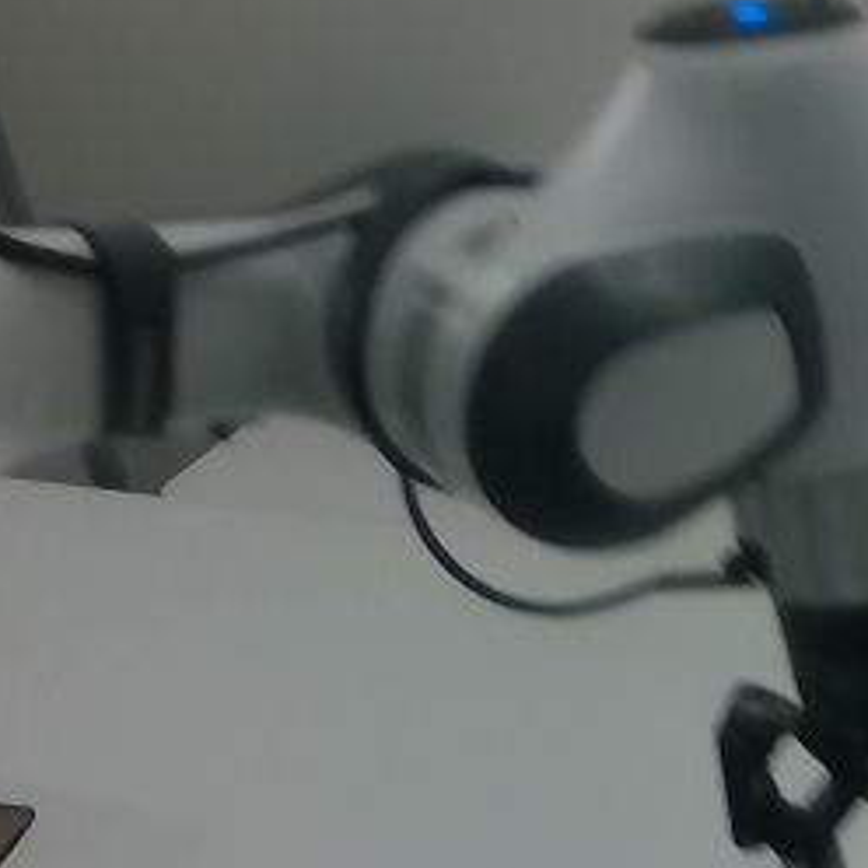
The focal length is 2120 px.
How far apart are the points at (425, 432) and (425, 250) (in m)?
0.06
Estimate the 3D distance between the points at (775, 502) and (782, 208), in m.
0.10
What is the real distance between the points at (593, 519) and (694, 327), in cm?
6.2
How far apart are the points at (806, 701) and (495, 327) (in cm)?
20.3
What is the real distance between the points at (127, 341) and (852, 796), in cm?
29.6
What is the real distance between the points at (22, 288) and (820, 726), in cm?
30.9
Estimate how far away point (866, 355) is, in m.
0.64
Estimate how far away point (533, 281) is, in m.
0.58
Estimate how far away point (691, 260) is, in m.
0.59
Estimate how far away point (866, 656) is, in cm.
69.5
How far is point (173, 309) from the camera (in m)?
0.64
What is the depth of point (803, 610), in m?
0.70
